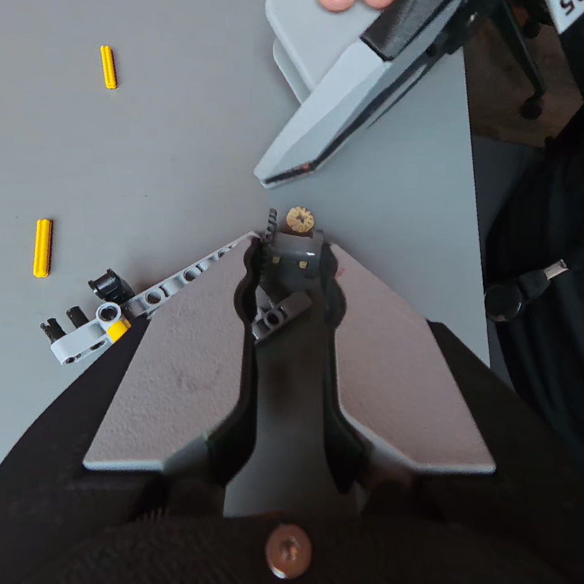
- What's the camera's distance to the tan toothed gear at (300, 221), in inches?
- 6.9 in
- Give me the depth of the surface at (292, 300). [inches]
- 6.3 in
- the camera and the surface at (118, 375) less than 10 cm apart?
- yes
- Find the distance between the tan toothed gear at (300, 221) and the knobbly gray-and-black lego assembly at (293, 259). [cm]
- 3.2 cm
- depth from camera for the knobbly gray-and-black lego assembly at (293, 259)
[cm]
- 14.8 cm
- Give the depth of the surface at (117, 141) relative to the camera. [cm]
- 17.1 cm
